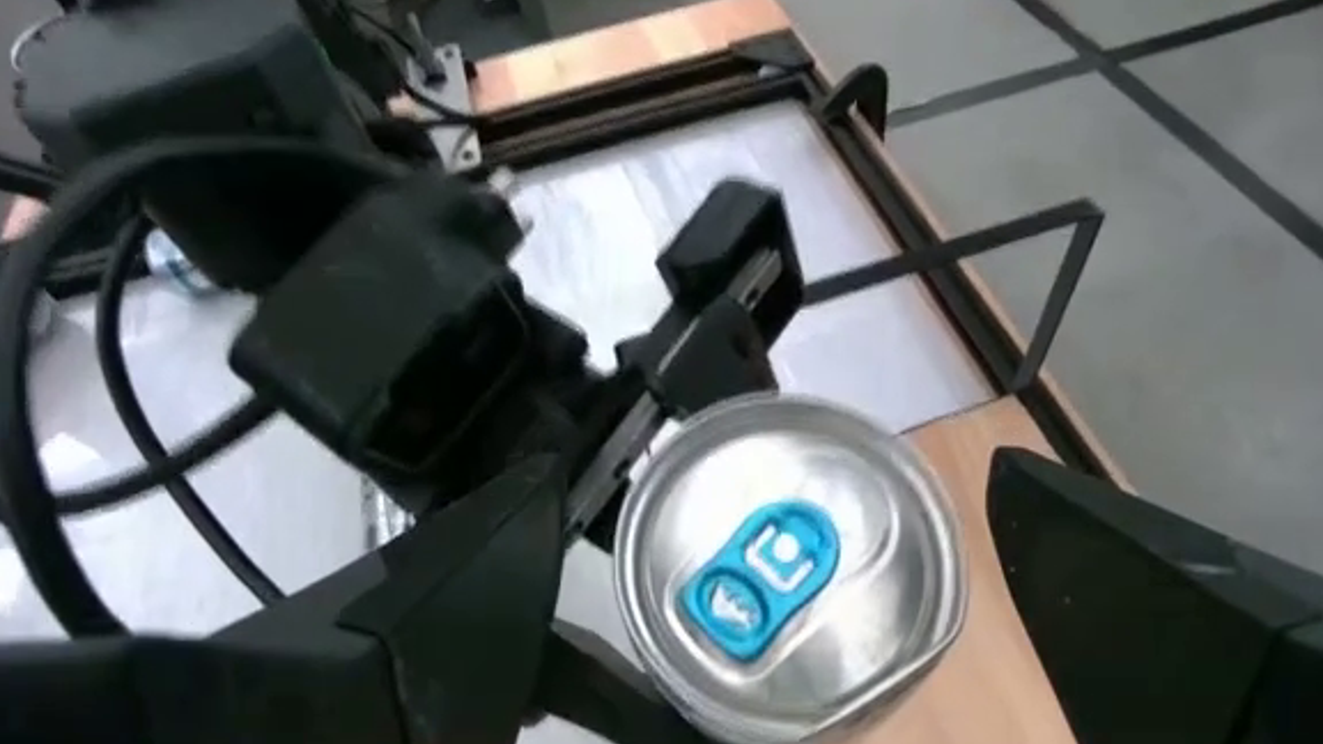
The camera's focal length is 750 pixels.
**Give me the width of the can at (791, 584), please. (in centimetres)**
5.8 cm

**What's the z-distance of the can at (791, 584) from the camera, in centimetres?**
11.9 cm

